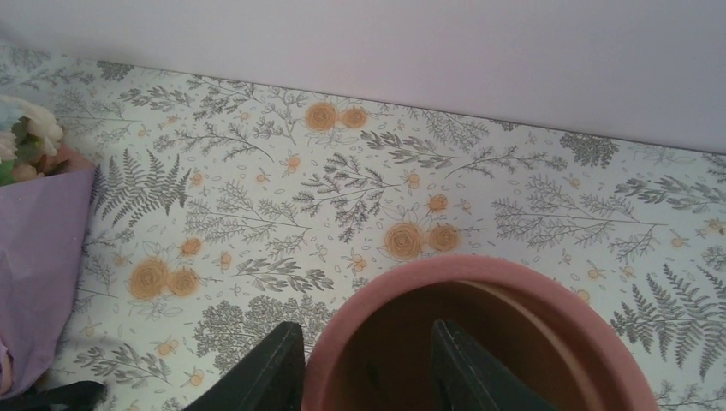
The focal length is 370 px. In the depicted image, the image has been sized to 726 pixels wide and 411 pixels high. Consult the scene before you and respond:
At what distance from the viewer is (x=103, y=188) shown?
17.30 inches

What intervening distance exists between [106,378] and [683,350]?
55.0cm

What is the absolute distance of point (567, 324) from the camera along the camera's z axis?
95mm

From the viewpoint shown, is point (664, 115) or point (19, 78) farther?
point (19, 78)

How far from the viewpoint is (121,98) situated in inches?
18.94

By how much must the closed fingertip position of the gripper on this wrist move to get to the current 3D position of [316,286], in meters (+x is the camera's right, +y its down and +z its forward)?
(-0.051, 0.045, 0.281)

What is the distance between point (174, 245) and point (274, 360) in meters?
0.388

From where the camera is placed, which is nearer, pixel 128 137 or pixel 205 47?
pixel 205 47

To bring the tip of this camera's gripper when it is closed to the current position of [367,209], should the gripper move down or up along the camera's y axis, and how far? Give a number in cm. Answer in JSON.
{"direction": "up", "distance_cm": 3.3}

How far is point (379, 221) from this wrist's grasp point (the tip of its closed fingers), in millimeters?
298

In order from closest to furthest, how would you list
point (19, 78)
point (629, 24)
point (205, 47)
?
point (629, 24), point (205, 47), point (19, 78)

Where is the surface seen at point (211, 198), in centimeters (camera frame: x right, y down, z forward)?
(-17.6, -1.2, 42.1)

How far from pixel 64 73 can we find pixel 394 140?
471mm

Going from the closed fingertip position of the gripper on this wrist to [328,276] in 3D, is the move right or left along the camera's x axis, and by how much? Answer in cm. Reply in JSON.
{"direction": "left", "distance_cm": 3.9}

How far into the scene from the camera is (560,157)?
1.295 feet

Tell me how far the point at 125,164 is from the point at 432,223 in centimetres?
37.6

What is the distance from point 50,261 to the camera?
0.368 metres

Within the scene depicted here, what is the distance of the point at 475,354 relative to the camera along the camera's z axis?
71mm

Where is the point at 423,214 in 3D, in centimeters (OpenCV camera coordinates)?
(6.2, 0.6, 39.0)

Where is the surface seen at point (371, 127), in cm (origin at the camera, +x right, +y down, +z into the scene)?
(0.9, -9.5, 43.0)

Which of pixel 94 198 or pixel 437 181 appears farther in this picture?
pixel 94 198

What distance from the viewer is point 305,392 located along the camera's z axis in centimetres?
9.0

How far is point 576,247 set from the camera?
363mm

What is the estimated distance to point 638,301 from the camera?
34.2cm

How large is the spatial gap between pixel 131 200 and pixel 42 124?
0.400 feet

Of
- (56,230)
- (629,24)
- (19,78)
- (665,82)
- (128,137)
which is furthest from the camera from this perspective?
(19,78)

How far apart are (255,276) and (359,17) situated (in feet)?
0.895
